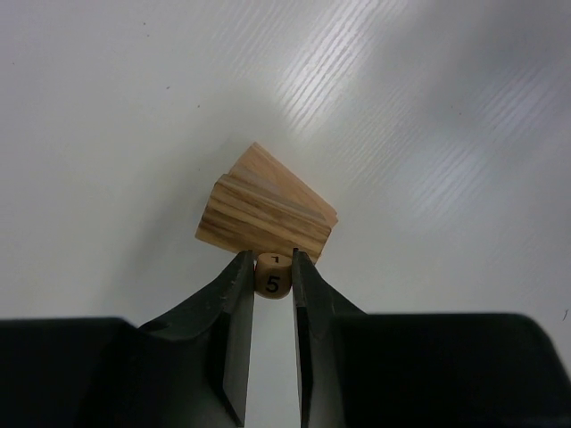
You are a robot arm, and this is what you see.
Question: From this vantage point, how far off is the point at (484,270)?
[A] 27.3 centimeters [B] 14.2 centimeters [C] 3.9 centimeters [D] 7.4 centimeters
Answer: A

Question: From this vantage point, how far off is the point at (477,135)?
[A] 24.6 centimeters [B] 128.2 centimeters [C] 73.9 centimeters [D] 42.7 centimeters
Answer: A

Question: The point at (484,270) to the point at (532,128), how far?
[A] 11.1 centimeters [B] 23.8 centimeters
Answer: A

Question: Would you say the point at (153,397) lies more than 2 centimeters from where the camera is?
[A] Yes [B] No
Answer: A

